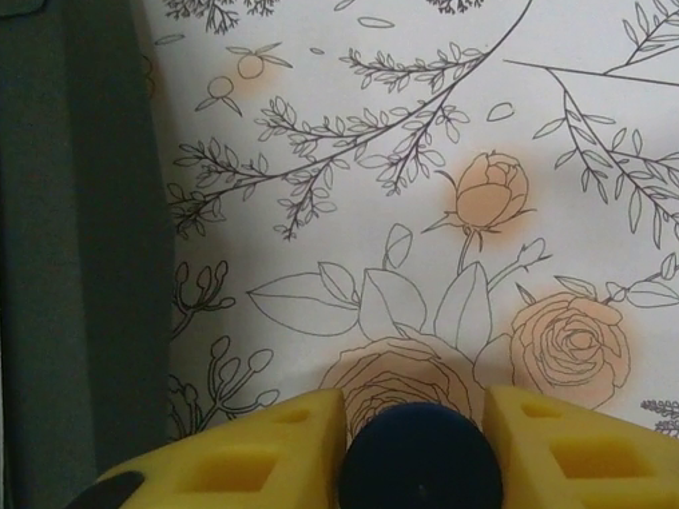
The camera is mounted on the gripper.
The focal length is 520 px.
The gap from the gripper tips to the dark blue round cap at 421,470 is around 1.4 cm.
